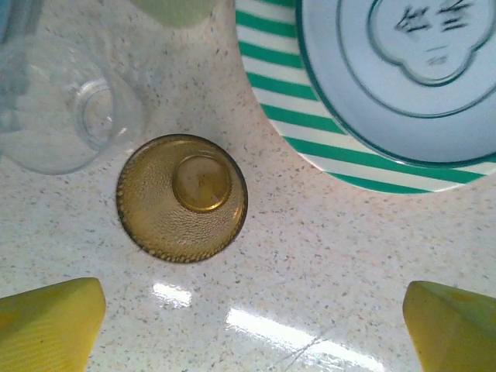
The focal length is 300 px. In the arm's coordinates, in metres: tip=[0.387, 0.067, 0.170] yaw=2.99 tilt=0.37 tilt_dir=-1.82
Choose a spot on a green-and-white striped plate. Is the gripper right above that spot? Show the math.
Green-and-white striped plate: pixel (305, 122)
Going straight down, the gripper lands at: (246, 207)
Offset right in the picture ≈ 0.043 m
Offset up in the picture ≈ 0.065 m
Picture right, in the arm's axes = (cos(yaw), sin(yaw)) = (cos(2.99), sin(2.99)) = (-0.989, 0.151)
Picture up, in the arm's axes = (-sin(yaw), cos(yaw)) = (-0.151, -0.989)
Move = offset right · picture right + offset up · picture up = 0.043 · (-0.989, 0.151) + 0.065 · (-0.151, -0.989) = (-0.052, -0.058) m
New position = tip + move = (0.387, 0.067) + (-0.052, -0.058) = (0.335, 0.009) m
Length of the move = √((-0.052)² + (-0.058)²) = 0.078 m
Lined up (within 0.02 m)? 0.078 ≥ 0.02, so no
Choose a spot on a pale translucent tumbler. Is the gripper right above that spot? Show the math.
Pale translucent tumbler: pixel (63, 108)
Going straight down, the gripper lands at: (246, 207)
Offset right in the picture ≈ -0.145 m
Offset up in the picture ≈ 0.080 m
Picture right, in the arm's axes = (cos(yaw), sin(yaw)) = (cos(2.99), sin(2.99)) = (-0.989, 0.151)
Picture up, in the arm's axes = (-sin(yaw), cos(yaw)) = (-0.151, -0.989)
Move = offset right · picture right + offset up · picture up = -0.145 · (-0.989, 0.151) + 0.080 · (-0.151, -0.989) = (0.131, -0.101) m
New position = tip + move = (0.387, 0.067) + (0.131, -0.101) = (0.518, -0.034) m
Length of the move = √(0.131² + (-0.101)²) = 0.165 m
Lined up (within 0.02 m)? 0.165 ≥ 0.02, so no
